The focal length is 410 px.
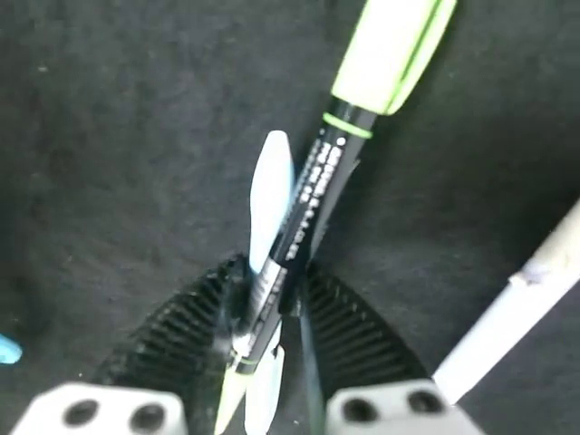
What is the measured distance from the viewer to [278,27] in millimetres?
92

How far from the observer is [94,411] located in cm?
7.3

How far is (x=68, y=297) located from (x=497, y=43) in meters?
0.16

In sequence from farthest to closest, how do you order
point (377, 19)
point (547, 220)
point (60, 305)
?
point (60, 305), point (547, 220), point (377, 19)

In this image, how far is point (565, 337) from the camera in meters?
0.14

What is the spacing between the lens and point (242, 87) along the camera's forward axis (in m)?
0.10

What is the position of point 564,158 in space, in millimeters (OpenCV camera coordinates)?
(66, -15, 102)

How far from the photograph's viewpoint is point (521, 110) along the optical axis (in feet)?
0.32

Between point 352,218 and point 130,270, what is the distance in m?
0.08

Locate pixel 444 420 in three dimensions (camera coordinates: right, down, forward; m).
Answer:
(0.026, 0.036, 0.072)

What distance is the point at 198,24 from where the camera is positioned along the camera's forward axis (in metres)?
0.09

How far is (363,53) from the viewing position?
8.6 cm

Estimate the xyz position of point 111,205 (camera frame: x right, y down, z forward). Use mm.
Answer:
(-57, -4, 125)

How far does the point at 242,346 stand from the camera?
13.1cm

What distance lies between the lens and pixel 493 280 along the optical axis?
4.97 inches

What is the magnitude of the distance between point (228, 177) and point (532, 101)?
78mm

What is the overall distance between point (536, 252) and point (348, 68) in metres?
0.07

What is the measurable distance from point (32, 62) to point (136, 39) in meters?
0.03

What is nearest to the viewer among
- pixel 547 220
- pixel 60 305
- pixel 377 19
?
pixel 377 19

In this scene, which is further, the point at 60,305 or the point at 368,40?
the point at 60,305

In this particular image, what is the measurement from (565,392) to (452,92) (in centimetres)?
12.8

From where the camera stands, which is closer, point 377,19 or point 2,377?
point 377,19
